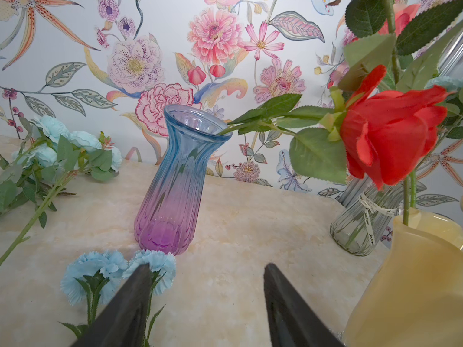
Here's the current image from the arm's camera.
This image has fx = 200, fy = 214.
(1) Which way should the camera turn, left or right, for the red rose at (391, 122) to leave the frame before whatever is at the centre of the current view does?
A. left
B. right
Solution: A.
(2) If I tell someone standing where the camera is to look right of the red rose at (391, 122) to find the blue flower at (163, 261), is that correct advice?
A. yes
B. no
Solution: B.
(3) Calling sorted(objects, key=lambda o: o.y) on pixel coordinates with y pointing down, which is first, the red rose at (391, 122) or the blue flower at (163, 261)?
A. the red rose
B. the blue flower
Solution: A.
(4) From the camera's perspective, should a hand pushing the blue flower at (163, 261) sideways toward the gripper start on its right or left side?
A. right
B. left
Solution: B.
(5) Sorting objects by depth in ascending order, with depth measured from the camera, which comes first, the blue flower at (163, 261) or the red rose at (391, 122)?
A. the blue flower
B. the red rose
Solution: B.
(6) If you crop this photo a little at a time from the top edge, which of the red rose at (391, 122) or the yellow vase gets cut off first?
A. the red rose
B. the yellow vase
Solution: A.
